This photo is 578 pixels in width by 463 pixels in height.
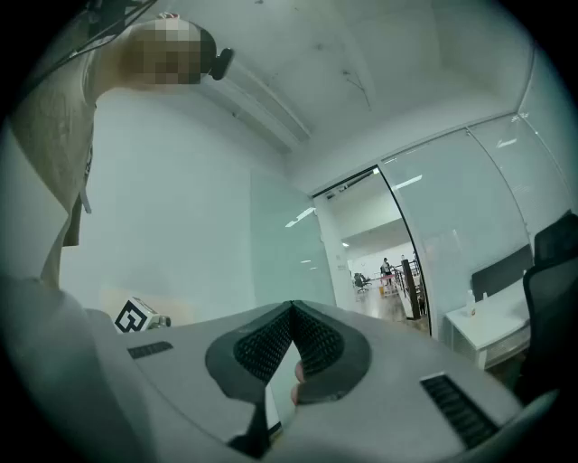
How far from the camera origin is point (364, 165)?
4.302 feet

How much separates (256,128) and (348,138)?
133.8cm

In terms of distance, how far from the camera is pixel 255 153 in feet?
4.898

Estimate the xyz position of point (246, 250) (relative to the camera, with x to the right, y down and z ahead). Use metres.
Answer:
(-0.297, 0.118, 0.857)

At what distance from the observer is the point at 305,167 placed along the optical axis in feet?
5.975

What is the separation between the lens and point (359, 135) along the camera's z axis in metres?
1.389

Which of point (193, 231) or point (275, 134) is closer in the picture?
point (193, 231)

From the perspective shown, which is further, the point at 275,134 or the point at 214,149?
the point at 275,134

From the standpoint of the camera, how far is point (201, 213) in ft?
2.369

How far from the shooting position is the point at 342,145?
1.519 m

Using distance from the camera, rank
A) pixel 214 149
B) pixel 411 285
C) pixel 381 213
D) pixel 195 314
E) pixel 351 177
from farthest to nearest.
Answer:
1. pixel 381 213
2. pixel 411 285
3. pixel 351 177
4. pixel 214 149
5. pixel 195 314

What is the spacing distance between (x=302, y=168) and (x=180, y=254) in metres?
1.802

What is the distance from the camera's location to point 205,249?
26.42 inches

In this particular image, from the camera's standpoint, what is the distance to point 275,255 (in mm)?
983

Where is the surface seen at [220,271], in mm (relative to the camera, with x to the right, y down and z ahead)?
(-387, 213, 682)

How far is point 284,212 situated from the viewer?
123.0 cm

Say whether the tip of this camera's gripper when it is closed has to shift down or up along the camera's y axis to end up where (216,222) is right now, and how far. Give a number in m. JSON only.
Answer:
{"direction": "up", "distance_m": 0.119}

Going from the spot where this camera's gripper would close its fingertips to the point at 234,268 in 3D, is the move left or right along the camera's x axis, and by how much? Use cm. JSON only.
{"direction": "left", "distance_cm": 32.8}

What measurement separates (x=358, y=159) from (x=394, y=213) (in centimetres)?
184.6

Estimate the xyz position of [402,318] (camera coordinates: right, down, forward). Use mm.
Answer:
(2387, 1859, 2178)

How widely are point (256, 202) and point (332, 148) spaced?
1.324 metres

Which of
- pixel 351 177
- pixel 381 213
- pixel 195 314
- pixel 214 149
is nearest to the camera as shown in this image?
pixel 195 314

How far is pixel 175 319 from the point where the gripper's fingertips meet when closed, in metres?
0.699

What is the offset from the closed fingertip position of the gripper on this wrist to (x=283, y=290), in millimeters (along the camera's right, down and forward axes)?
(-55, 356, 815)

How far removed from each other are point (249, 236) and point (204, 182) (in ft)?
1.616

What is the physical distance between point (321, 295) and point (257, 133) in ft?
7.532

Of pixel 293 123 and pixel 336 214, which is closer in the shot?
pixel 293 123
